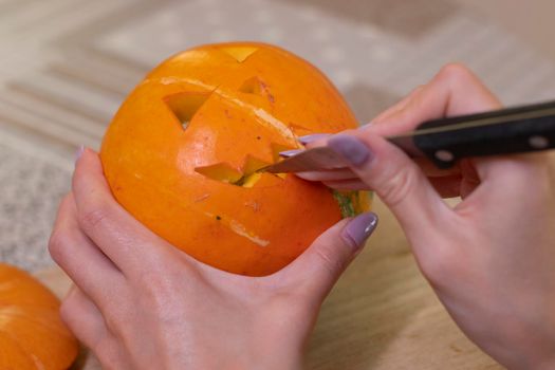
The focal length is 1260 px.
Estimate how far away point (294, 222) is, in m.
0.724
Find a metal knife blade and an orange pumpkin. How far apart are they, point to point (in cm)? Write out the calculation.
Metal knife blade: at (308, 162), depth ≈ 67.9 cm
Orange pumpkin: at (223, 154), depth ≈ 71.3 cm
Gap in the image plane ≈ 4.7 cm
Depth gap = 71.3 - 67.9 = 3.4 cm
Straight-line distance = √(gap in the image plane² + depth gap²) = √(4.7² + 3.4²) = 5.8 cm
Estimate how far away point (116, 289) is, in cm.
71.3
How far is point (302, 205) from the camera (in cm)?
72.4
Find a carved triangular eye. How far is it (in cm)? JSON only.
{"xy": [185, 105], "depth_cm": 74.7}
